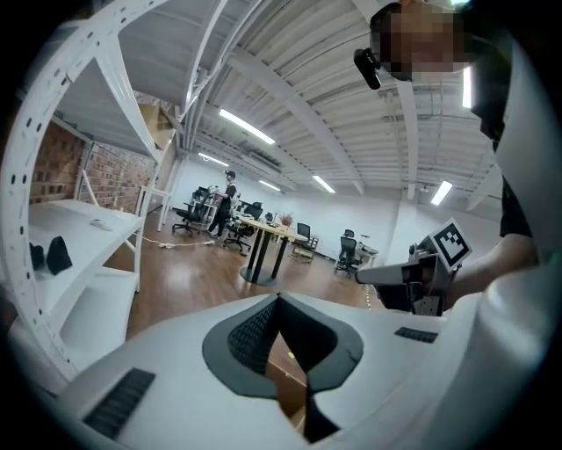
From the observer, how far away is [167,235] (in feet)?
6.570

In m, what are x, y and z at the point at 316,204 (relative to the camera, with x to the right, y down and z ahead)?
(1.416, -0.737, 5.255)

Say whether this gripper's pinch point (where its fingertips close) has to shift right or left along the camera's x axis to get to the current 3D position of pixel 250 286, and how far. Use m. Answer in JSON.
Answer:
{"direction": "left", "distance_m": 0.380}

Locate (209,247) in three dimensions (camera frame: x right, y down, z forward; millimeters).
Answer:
(-1367, 473, 2327)

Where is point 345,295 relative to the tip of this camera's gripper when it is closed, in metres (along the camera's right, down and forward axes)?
(1.029, 1.135, 1.769)

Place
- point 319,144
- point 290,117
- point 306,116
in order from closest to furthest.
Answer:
point 306,116, point 290,117, point 319,144

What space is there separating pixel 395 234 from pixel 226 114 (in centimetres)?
487.9

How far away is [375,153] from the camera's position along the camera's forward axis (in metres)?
2.458

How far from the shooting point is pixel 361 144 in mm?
2395

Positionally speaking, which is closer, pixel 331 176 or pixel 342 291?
pixel 342 291

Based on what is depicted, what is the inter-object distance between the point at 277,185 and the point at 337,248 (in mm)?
3457

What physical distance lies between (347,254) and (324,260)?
123.2cm

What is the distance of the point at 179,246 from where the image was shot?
6.031 ft

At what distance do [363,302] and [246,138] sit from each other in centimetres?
433.1

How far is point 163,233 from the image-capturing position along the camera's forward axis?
2.055 metres

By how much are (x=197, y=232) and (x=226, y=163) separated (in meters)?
3.175

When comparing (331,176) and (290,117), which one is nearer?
(290,117)

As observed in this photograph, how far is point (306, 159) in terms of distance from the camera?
3.868m

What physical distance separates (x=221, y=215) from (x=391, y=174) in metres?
4.561

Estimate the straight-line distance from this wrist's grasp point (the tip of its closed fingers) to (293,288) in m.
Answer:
1.875

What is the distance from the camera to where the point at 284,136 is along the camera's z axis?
3052 millimetres

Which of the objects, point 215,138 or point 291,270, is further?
point 215,138

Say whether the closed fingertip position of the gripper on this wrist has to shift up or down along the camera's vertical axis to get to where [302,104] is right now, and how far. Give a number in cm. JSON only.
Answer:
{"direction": "up", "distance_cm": 207.0}

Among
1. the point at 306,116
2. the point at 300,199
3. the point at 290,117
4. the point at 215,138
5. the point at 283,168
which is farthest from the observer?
the point at 300,199

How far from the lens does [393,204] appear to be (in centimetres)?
340.5

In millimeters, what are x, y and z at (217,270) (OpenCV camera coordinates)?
(-846, 630, 1603)

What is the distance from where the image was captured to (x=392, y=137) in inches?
71.22
